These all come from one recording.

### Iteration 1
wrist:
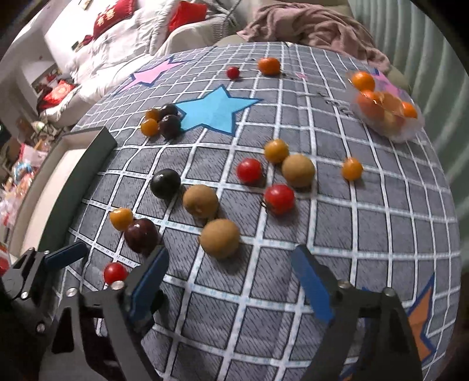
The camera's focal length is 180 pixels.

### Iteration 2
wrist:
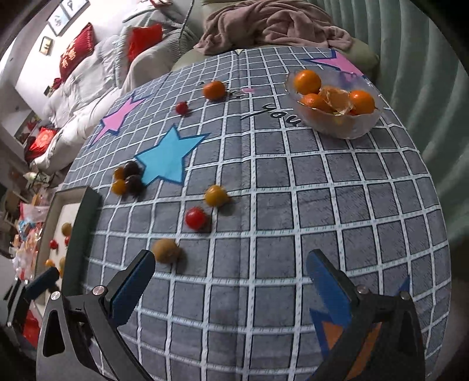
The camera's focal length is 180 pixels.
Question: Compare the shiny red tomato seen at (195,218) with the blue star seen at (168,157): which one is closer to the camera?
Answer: shiny red tomato

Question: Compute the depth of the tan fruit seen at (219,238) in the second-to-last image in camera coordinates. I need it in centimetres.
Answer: 11.2

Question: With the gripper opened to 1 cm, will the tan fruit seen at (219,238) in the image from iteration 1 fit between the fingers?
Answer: no

